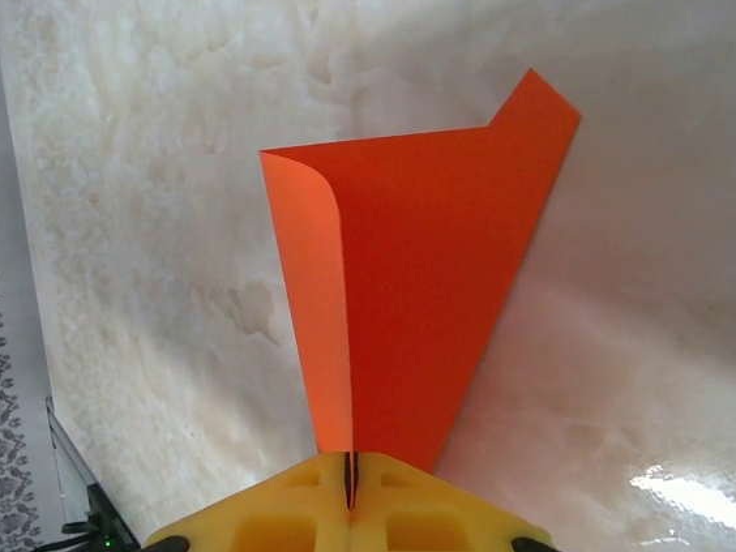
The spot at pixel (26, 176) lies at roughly 545 mm from the camera.
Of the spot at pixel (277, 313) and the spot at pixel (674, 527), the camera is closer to the spot at pixel (674, 527).
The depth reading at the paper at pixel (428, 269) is 117 mm.
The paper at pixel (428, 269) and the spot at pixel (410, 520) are 59 mm apart.
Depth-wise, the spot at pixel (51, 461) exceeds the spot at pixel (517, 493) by 567 mm.
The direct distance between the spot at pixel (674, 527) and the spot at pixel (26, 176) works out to 638 mm.
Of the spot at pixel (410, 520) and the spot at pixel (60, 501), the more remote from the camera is the spot at pixel (60, 501).
